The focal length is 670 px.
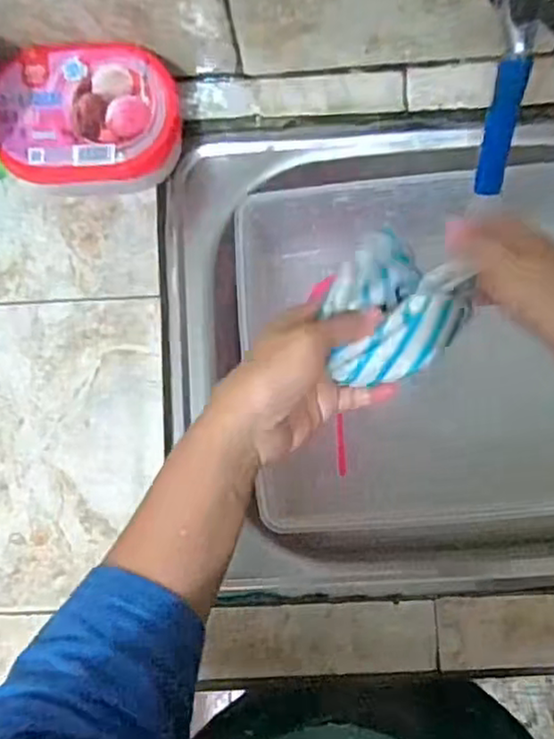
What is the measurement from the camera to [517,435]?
629 mm

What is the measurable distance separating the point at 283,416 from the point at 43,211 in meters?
0.310

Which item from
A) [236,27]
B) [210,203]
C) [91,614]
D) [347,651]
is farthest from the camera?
[210,203]

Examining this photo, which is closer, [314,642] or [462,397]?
[314,642]

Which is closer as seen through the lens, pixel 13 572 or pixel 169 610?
pixel 169 610

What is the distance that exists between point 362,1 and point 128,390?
33.1 centimetres

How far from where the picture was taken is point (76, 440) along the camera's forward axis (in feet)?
1.771

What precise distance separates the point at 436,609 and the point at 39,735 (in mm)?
306

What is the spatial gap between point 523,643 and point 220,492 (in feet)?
0.895

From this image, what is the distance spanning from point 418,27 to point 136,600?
1.503 feet

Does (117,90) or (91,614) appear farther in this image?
(117,90)

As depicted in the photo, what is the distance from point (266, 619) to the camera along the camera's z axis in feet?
1.658

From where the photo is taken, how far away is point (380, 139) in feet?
1.990

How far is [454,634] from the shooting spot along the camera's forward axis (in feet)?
1.573

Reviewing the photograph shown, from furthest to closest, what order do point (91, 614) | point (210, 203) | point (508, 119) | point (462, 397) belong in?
point (462, 397), point (210, 203), point (508, 119), point (91, 614)

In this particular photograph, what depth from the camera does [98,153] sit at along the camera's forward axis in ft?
1.788

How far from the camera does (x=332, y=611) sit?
0.492 metres

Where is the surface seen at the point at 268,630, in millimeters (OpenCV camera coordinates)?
(-6, 210, 502)

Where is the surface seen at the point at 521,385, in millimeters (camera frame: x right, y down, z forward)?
(233, 19, 627)

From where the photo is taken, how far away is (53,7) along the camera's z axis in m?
0.532

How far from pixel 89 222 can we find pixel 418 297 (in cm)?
29.8

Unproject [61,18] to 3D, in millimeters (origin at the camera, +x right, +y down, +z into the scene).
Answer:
(-154, -244, 542)

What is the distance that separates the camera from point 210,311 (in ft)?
1.915
